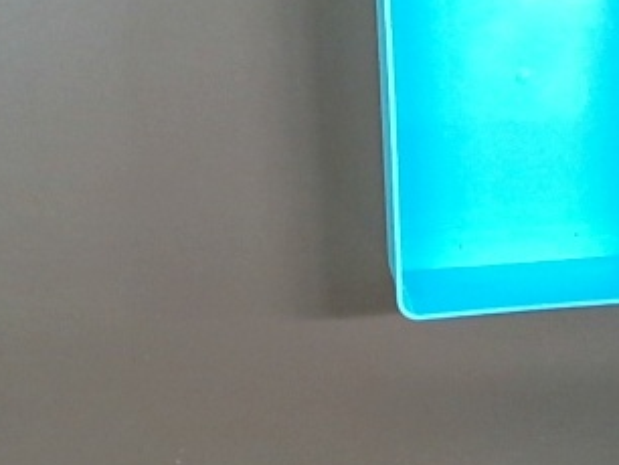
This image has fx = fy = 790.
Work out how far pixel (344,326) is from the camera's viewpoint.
64.9 cm.
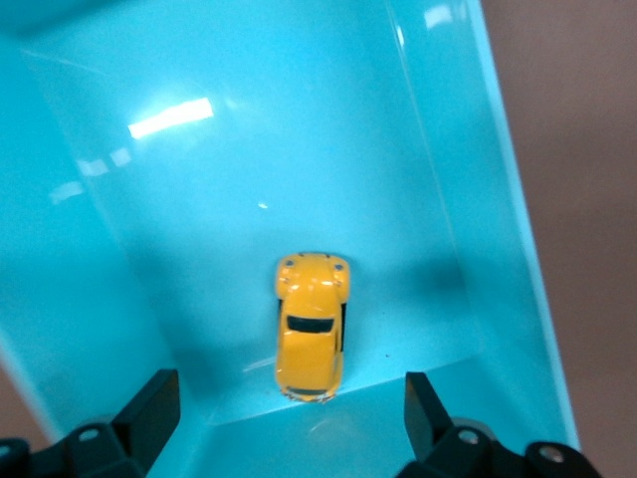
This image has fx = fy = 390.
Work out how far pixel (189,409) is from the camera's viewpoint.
29.0 cm.
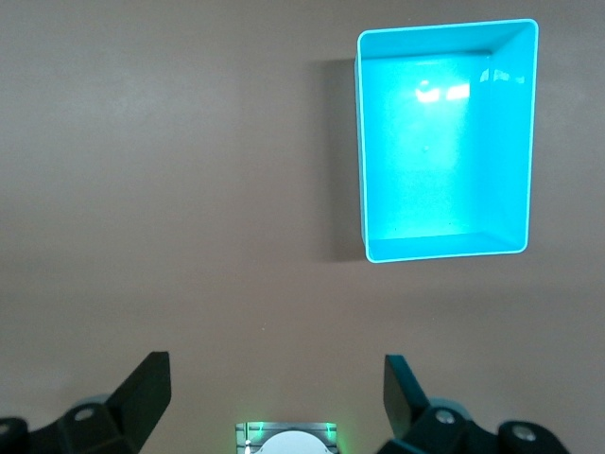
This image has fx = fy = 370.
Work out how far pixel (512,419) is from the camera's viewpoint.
70.9 cm.
